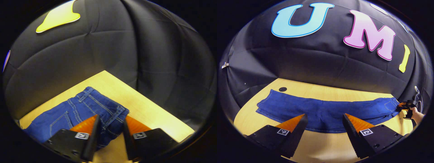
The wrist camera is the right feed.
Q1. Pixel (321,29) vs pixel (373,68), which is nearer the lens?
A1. pixel (321,29)

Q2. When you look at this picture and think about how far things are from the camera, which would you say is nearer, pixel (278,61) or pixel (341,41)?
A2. pixel (341,41)

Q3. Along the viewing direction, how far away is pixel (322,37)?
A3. approximately 25.5 cm

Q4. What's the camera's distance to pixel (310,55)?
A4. approximately 31.1 cm

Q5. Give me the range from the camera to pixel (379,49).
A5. approximately 24.6 cm

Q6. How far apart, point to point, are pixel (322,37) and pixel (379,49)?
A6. approximately 27.9 cm

